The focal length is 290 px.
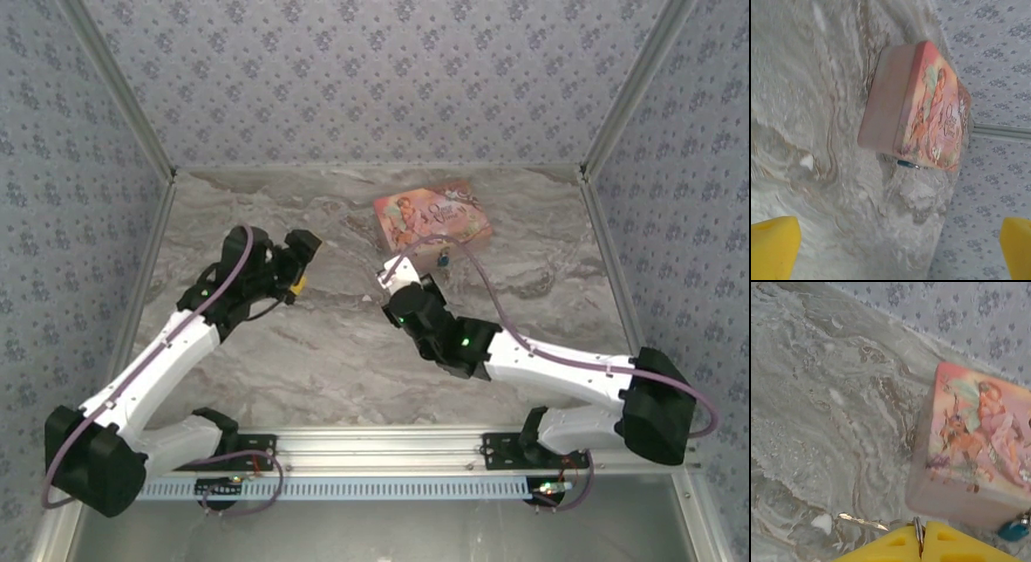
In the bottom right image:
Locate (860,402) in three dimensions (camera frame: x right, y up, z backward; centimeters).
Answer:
(-4.1, 2.6, -40.6)

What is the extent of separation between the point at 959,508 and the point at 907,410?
0.172 meters

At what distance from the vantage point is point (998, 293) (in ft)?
1.527

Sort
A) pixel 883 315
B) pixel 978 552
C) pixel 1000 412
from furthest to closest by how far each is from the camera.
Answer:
pixel 883 315
pixel 1000 412
pixel 978 552

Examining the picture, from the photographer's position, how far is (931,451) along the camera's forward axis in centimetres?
26.7

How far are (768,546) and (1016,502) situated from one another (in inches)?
9.03

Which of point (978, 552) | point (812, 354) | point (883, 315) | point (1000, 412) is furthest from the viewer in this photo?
point (883, 315)

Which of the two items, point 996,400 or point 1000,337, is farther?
point 1000,337

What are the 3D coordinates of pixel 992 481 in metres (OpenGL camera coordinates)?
(0.093, -0.055, -0.256)

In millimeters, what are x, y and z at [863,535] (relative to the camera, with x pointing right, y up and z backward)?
(-27, -114, -290)

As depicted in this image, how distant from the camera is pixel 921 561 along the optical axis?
6.7 centimetres

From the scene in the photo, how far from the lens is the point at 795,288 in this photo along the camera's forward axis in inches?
22.08

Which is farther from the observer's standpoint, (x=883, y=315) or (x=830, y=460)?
(x=883, y=315)

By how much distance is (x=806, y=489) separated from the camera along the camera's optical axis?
0.308 m

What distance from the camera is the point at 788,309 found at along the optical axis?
511mm

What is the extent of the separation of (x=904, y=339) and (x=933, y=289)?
10.0 cm

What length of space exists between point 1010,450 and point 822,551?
209 millimetres

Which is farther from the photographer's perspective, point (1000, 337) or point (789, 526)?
point (1000, 337)

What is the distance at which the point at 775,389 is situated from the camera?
387 millimetres

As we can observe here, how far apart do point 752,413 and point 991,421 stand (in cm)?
27.9

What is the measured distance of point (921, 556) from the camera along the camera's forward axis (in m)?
0.070

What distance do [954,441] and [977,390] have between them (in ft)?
0.312

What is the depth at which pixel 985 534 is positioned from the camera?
0.317 metres
